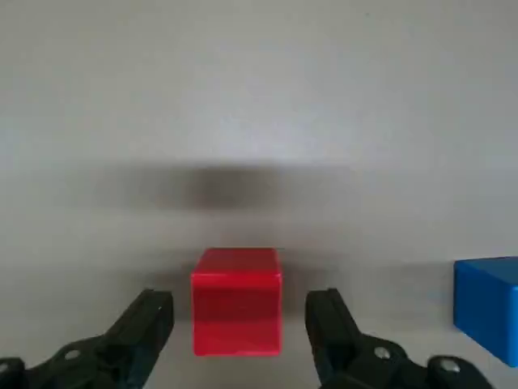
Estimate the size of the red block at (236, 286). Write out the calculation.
Actual size ≈ 6.6 cm
Edges: (236, 248), (236, 356)
Size in pixels = 356 - 248 = 108 px
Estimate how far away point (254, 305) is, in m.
0.17
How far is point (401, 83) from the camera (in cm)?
21.0
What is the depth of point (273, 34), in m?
0.20
